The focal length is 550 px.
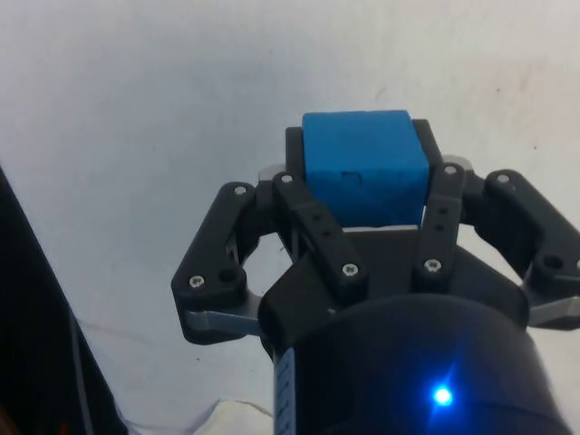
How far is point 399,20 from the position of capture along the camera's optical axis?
0.360 metres

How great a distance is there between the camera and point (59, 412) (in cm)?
104.6

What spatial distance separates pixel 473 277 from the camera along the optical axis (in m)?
0.140

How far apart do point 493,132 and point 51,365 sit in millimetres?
927

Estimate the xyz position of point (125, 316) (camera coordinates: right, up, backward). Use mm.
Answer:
(-177, -95, -590)

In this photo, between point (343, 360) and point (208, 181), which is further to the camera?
point (208, 181)

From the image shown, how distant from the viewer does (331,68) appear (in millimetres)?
385

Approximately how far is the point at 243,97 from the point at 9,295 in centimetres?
71.3

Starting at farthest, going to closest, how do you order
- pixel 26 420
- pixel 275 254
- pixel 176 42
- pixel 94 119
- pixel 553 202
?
pixel 26 420 → pixel 275 254 → pixel 553 202 → pixel 94 119 → pixel 176 42

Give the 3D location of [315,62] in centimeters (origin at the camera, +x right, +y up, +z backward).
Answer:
(1.7, 11.4, -38.2)

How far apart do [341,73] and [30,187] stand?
282 mm

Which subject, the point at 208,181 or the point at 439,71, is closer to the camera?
the point at 439,71

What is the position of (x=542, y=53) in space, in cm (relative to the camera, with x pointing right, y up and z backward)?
(16.7, 11.6, -37.0)

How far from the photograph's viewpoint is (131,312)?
0.584 meters

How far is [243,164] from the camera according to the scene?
0.445 meters

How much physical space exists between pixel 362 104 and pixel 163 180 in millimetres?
177

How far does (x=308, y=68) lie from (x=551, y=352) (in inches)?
16.48

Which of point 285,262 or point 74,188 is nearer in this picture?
point 74,188

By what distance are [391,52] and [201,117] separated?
5.77 inches

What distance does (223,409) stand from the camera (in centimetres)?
69.6

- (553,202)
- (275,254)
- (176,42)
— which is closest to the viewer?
(176,42)

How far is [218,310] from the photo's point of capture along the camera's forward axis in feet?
0.493

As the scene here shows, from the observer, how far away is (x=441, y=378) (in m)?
0.103
